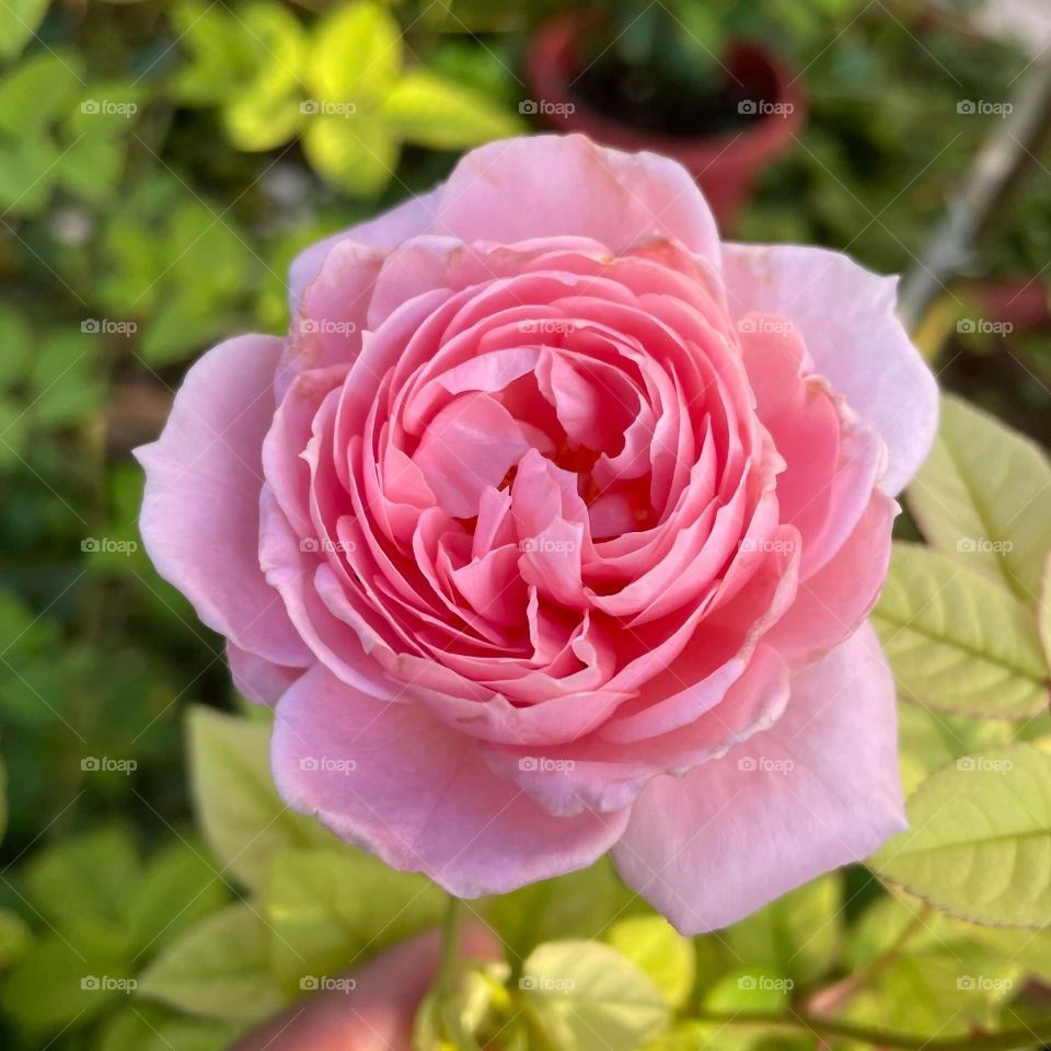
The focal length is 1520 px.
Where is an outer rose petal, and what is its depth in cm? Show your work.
Location: (422, 794)
Edges: (277, 722), (582, 866)
Apparent span = √((582 - 277)² + (866 - 722)²) = 337 px
Actual span ≈ 3.6 cm
Depth = focal length · actual span / apparent span = 1520 · 3.6 / 337 = 16.2 cm
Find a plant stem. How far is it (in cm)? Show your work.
Location: (866, 973)
Edges: (816, 1013), (931, 911)
Apparent span = √((931 - 816)² + (1013 - 911)²) = 154 px
Actual span ≈ 2.3 cm
Depth = focal length · actual span / apparent span = 1520 · 2.3 / 154 = 22.7 cm
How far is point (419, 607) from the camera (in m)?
0.165
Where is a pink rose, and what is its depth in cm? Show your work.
Location: (562, 536)
Edges: (293, 268), (874, 849)
Apparent span = √((874 - 293)² + (849 - 268)²) = 822 px
Actual span ≈ 9.0 cm
Depth = focal length · actual span / apparent span = 1520 · 9.0 / 822 = 16.6 cm
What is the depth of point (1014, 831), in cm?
17.3
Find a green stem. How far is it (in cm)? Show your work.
Location: (449, 951)
Edges: (443, 1007), (453, 897)
Apparent span = √((453 - 443)² + (1007 - 897)²) = 110 px
Actual span ≈ 1.4 cm
Depth = focal length · actual span / apparent span = 1520 · 1.4 / 110 = 19.3 cm
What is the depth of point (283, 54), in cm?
28.1
